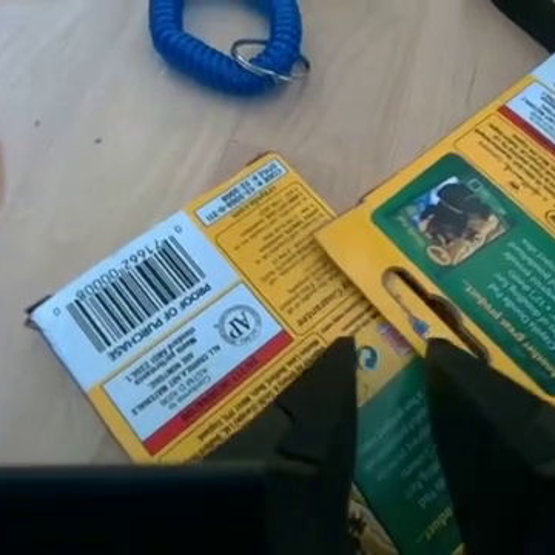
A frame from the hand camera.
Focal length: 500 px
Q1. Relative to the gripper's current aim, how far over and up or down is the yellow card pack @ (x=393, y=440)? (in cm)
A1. Left 0.1 centimetres and down 1.3 centimetres.

